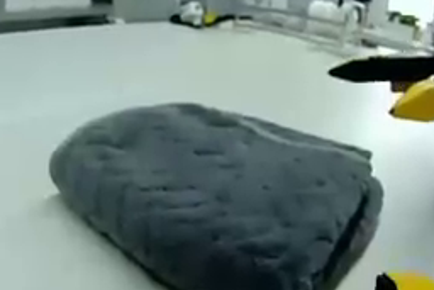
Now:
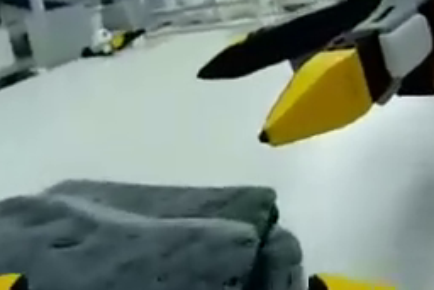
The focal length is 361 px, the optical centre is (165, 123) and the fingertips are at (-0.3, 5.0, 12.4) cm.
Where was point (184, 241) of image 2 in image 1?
[323, 160]
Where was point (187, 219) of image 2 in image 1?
[326, 148]
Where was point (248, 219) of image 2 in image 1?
[361, 160]
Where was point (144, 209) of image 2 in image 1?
[288, 137]
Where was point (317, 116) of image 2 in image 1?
[421, 110]
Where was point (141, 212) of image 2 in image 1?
[287, 138]
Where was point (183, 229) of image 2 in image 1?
[326, 152]
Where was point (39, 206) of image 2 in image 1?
[213, 114]
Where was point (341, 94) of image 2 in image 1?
[433, 104]
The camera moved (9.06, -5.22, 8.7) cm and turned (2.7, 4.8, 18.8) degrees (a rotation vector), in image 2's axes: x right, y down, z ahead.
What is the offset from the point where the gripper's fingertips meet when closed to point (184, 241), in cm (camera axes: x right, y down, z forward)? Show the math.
Match in image 1: (323, 160)
Lens distortion: too large to triangulate
Depth by eye ≈ 15.6 cm
Right of the camera ≈ 0.9 cm
Down from the camera ≈ 5.3 cm
From the fingertips = (right, down, depth) - fingertips = (0.9, 5.3, 15.6) - (-0.3, 5.0, 12.4) = (1.2, 0.3, 3.2) cm
Between the fingers? no
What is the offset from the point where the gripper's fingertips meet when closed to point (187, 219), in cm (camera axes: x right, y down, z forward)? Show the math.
Match in image 1: (326, 148)
Lens distortion: too large to triangulate
Depth by eye ≈ 17.1 cm
Right of the camera ≈ 1.1 cm
Down from the camera ≈ 4.7 cm
From the fingertips = (right, down, depth) - fingertips = (1.1, 4.7, 17.1) - (-0.3, 5.0, 12.4) = (1.4, -0.3, 4.7) cm
Between the fingers? no
